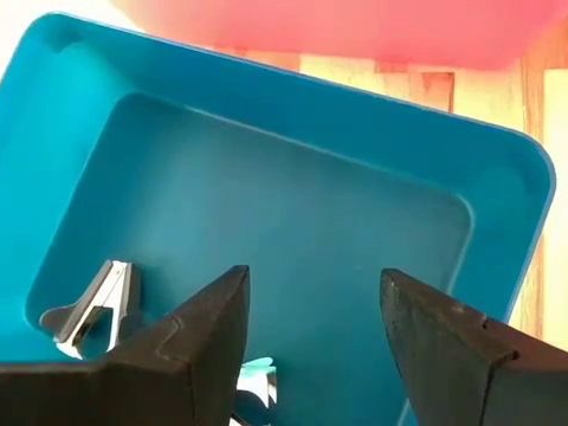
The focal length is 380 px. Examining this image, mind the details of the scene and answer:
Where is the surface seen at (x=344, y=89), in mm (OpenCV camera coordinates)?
(23, -46, 144)

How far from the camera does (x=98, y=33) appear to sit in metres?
0.187

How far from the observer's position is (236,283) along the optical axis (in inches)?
3.64

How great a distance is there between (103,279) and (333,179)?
138 millimetres

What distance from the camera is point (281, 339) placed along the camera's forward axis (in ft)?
0.655

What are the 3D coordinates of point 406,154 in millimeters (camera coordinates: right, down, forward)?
(57, -27, 179)

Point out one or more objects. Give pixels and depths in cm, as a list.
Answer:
- teal bin (490, 237): 17.0 cm

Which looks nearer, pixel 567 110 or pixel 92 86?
pixel 567 110

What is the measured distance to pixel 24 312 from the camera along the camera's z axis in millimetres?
235

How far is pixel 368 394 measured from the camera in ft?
0.609

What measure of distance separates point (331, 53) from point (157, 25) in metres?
0.109

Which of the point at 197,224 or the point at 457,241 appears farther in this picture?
the point at 197,224

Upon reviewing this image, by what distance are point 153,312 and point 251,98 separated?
13.1 centimetres

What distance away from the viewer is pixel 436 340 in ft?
0.246

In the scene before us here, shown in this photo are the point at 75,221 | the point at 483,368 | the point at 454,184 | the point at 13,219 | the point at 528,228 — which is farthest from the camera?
the point at 75,221

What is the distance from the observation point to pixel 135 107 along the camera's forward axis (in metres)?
0.242

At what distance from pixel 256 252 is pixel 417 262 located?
8.3 cm

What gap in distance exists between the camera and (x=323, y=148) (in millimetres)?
208
